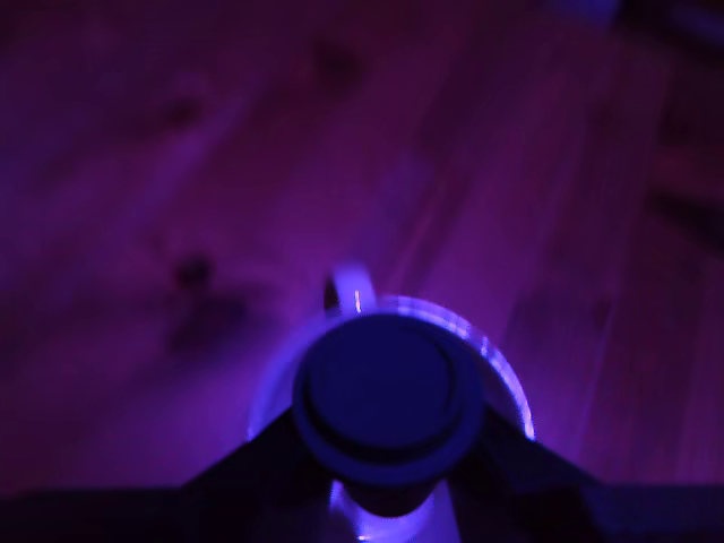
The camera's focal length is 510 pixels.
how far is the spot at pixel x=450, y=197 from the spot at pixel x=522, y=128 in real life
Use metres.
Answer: 0.078 m
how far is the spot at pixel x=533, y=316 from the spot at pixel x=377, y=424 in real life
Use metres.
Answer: 0.198 m
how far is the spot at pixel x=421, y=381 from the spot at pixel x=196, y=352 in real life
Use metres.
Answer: 0.167 m
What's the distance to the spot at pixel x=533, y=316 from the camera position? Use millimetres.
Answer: 261 mm
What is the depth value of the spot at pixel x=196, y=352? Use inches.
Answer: 9.1 in
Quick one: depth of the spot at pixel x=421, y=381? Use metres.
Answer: 0.087 m
